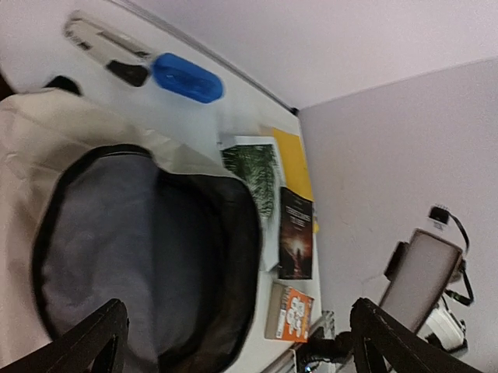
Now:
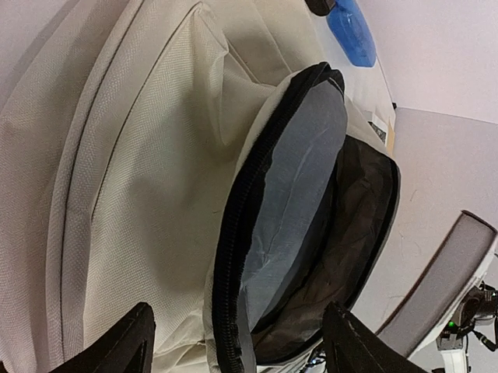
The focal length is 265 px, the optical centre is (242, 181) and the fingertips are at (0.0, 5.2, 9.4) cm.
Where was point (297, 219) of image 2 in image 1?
[111, 265]
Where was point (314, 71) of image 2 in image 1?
[80, 162]
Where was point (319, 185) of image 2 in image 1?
[130, 233]
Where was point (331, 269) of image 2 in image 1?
[229, 286]
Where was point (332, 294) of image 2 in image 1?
[237, 307]
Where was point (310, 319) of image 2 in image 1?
[223, 334]
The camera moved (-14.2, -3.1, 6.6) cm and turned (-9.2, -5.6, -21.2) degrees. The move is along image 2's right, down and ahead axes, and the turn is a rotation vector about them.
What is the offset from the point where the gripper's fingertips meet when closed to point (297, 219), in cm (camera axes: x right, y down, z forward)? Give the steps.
Same point in image 1: (111, 265)
Lens distortion: too large to triangulate
Depth by eye ≈ 17.1 cm
Right of the camera ≈ 3.7 cm
Down from the camera ≈ 2.5 cm
Offset = (right, down, depth) - fingertips = (3.7, 2.5, 17.1) - (0.0, 5.2, 9.4) = (3.7, -2.7, 7.7) cm
Would the fingertips close on that exact spot? no
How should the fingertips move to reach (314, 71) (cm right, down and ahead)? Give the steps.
Same point in image 1: (80, 162)
Lens distortion: too large to triangulate
Depth by eye ≈ 13.5 cm
Right of the camera ≈ 4.0 cm
Down from the camera ≈ -6.1 cm
Offset = (right, down, depth) - fingertips = (4.0, -6.1, 13.5) - (0.0, 5.2, 9.4) = (4.0, -11.3, 4.1) cm
Would the fingertips close on that exact spot? no
